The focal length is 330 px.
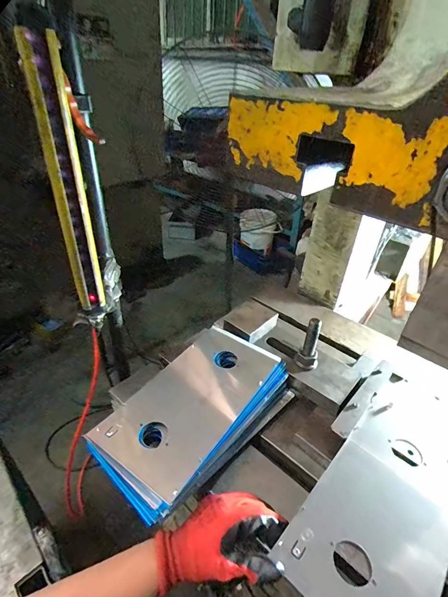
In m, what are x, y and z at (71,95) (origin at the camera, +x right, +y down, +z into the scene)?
(-0.187, -0.250, 0.408)

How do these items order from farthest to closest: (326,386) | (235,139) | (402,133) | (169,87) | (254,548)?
(169,87)
(326,386)
(254,548)
(235,139)
(402,133)

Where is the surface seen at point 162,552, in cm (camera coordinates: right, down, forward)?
(-6.9, 28.4, 37.1)

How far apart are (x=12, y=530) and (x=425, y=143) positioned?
0.765 m

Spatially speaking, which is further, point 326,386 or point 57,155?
point 326,386

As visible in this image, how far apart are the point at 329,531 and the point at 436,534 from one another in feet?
0.391

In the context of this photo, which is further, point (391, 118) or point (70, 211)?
point (70, 211)

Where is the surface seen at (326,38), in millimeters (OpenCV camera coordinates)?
(121, -307, 391)

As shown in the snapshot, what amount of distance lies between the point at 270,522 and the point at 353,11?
590mm

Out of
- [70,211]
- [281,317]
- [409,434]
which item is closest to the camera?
[70,211]

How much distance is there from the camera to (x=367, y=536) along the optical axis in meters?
0.369

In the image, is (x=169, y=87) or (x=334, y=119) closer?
(x=334, y=119)

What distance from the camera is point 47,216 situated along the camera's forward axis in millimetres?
449

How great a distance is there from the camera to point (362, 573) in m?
0.345

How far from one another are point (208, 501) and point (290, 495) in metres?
0.115

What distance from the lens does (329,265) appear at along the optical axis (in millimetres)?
789

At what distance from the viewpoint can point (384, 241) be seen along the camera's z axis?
0.996 meters

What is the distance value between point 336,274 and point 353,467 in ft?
1.515

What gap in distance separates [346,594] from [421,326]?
30.1 centimetres

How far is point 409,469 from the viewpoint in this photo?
43.7 cm

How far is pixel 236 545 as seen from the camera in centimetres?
36.1

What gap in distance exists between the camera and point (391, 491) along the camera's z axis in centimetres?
40.5

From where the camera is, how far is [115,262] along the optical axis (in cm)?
57.0
